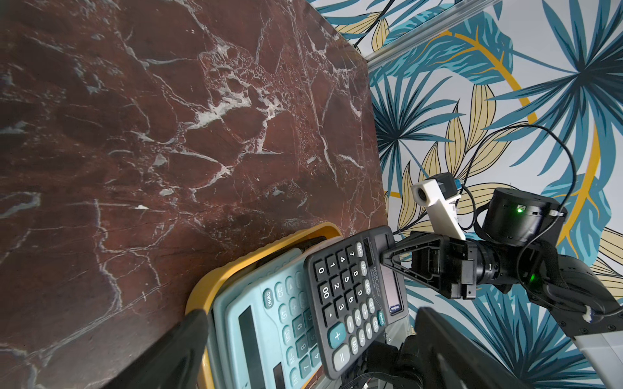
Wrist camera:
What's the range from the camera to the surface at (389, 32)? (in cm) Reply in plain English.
From the viewpoint of this photo, the surface at (389, 32) is 67.1cm away.

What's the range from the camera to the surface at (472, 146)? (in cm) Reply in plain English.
From the viewpoint of this photo, the surface at (472, 146) is 60.9cm away.

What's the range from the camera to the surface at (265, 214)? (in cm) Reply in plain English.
From the viewpoint of this photo, the surface at (265, 214) is 33.1cm away.

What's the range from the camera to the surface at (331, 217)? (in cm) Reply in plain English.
From the viewpoint of this photo, the surface at (331, 217) is 46.2cm away.

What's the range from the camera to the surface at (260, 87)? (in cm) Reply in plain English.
From the viewpoint of this photo, the surface at (260, 87) is 35.2cm away.

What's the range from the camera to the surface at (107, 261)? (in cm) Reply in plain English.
From the viewpoint of this photo, the surface at (107, 261) is 19.1cm away.

